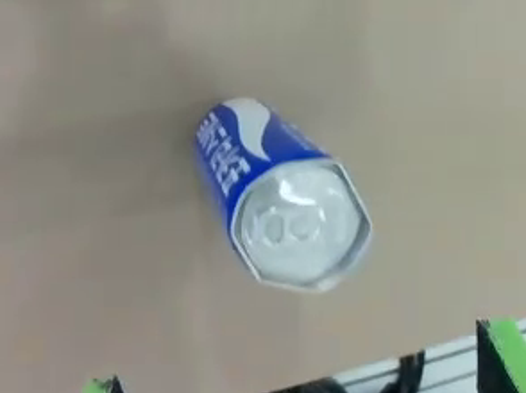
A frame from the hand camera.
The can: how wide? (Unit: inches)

Approx. 1.8 inches.

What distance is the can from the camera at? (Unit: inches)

Approx. 8.9 inches.

